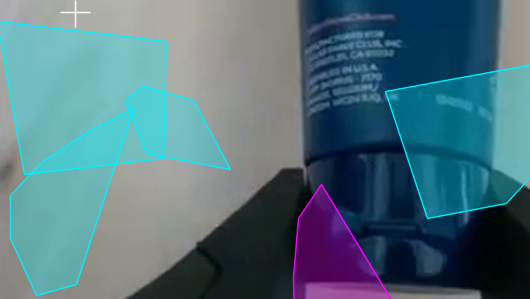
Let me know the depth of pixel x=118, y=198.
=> approx. 5.1 inches
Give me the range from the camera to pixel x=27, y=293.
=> approx. 4.9 inches
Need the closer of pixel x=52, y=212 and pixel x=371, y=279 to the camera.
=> pixel x=371, y=279
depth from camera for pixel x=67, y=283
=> approx. 5.0 inches
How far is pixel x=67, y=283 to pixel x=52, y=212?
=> approx. 0.5 inches
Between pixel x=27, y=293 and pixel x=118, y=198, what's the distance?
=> approx. 0.9 inches
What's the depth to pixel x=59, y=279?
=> approx. 4.9 inches
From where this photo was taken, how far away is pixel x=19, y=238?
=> approx. 4.9 inches
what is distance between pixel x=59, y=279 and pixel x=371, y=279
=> approx. 2.6 inches
